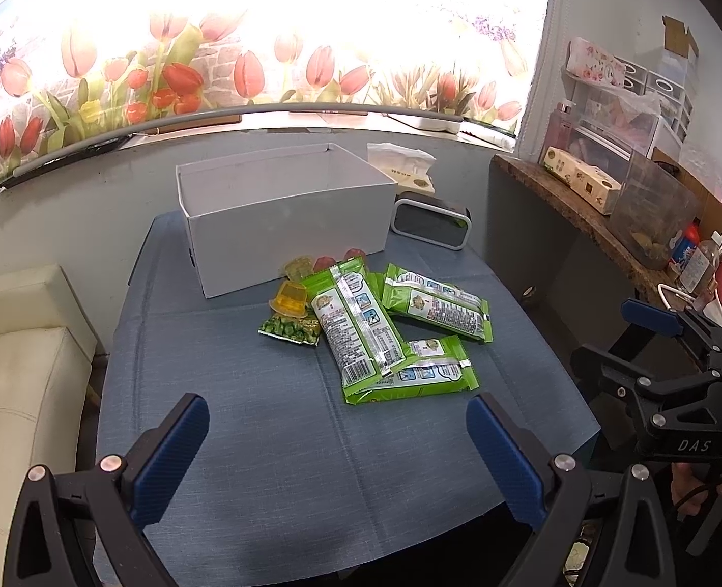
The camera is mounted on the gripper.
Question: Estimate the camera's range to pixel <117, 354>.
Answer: 28.1 centimetres.

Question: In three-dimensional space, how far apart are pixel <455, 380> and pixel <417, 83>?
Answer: 64.7 centimetres.

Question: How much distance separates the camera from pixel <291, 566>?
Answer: 17.1 centimetres.

